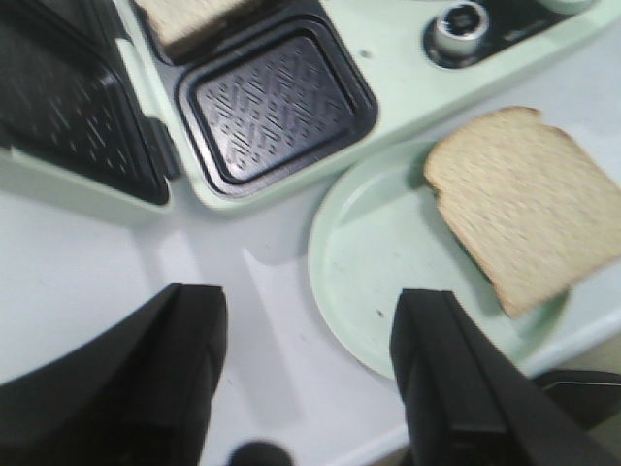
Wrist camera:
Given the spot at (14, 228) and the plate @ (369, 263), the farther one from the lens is the spot at (14, 228).
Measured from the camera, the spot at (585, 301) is 35.2 cm away.
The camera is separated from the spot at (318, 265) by 36.8 cm.
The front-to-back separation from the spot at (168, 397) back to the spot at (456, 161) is 28.1 cm.
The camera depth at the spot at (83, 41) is 31.9 cm.
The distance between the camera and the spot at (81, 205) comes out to 25.4 cm.
